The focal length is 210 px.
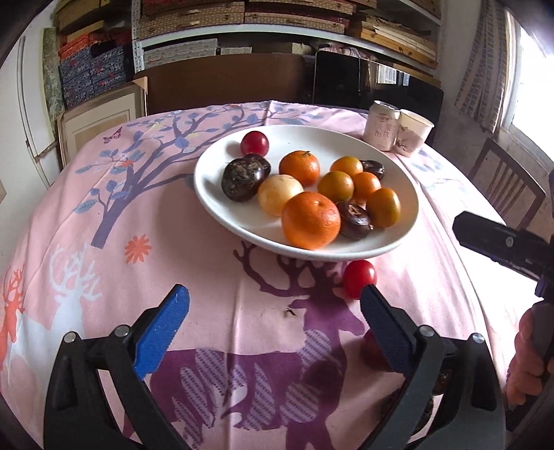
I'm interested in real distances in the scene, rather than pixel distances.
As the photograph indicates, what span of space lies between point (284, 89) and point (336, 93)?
0.873 ft

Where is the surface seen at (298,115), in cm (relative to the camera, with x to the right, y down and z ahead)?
(5.5, -25.3, 42.9)

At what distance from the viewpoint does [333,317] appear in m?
0.145

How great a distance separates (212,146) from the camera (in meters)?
0.243

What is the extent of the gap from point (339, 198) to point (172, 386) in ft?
0.691

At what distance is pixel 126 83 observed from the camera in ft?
2.335

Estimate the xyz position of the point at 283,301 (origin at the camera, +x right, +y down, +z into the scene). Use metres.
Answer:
(0.007, 0.055, 0.153)

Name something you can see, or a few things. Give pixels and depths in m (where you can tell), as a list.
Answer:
- white plate (242,222)
- pale fruit (279,194): 0.182 m
- paper cup (413,133): 0.305 m
- drink can (381,126): 0.318 m
- red tomato (359,278): 0.143 m
- wooden chair (502,183)

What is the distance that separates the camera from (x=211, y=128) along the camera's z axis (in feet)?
1.194

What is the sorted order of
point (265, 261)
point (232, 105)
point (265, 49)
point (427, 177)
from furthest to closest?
point (265, 49) > point (232, 105) > point (427, 177) > point (265, 261)

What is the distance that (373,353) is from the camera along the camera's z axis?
0.405ft

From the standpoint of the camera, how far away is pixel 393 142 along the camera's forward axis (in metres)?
0.344

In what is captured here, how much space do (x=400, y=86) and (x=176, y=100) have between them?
1.249 m

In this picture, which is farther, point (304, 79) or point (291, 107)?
point (304, 79)

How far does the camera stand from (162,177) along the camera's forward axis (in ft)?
0.822

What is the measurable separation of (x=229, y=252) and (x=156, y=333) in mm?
111

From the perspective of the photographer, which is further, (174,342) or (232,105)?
(232,105)

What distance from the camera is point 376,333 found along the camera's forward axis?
0.277 feet
